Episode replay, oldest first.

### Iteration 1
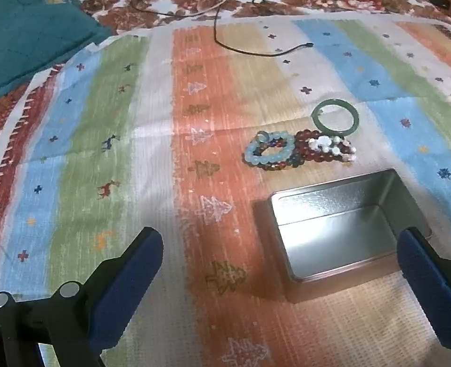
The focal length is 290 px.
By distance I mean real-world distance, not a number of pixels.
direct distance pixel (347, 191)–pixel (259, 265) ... 121 mm
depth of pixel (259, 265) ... 292 mm

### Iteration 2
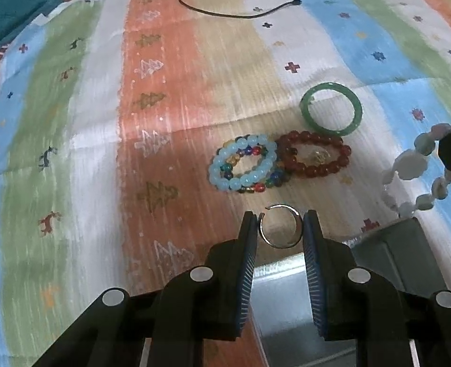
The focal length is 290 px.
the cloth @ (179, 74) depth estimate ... 365 mm
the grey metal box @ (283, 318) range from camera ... 225 mm
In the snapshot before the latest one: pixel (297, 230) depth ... 311 mm

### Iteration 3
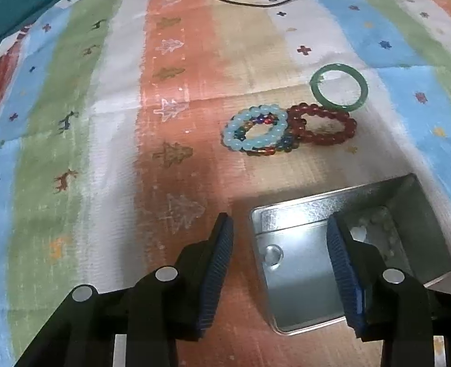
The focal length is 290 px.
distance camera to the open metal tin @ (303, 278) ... 236 mm
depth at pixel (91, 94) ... 355 mm

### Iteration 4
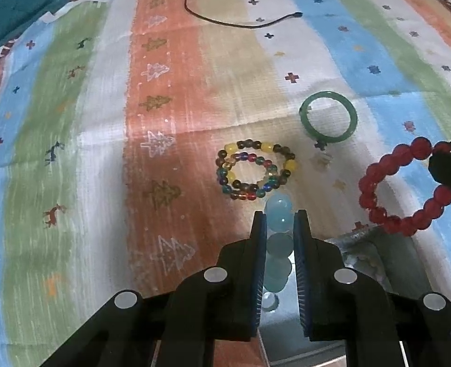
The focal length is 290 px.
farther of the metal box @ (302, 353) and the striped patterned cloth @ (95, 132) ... The striped patterned cloth
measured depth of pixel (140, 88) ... 378 mm
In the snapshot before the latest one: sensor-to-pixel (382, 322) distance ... 63 mm
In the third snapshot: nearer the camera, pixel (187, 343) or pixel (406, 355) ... Pixel (406, 355)
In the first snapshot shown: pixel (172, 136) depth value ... 424 mm
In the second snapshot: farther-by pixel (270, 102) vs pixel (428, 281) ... 153 mm
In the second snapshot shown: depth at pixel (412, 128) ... 300 mm
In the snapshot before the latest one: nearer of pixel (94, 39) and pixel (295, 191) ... Pixel (295, 191)
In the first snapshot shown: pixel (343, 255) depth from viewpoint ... 288 mm
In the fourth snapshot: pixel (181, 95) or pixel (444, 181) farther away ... Pixel (181, 95)
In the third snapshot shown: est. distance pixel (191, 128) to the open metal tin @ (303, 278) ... 197 mm
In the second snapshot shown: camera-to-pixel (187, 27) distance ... 414 mm
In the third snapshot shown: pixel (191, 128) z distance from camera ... 321 mm
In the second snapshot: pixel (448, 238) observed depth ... 234 mm
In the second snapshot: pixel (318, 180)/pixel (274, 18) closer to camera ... Pixel (318, 180)
